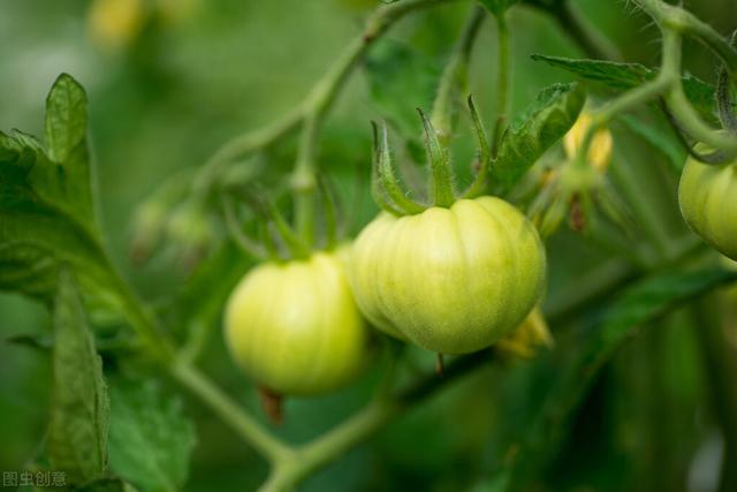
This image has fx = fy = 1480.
The real-world width of the green tomato at 449,274 is close to 4.9 centimetres.
Edge to edge, the plant stem at 501,78 spans 0.4 centimetres.
The physical length of the green leaf at 75,391 comes to roughly 5.5 centimetres.
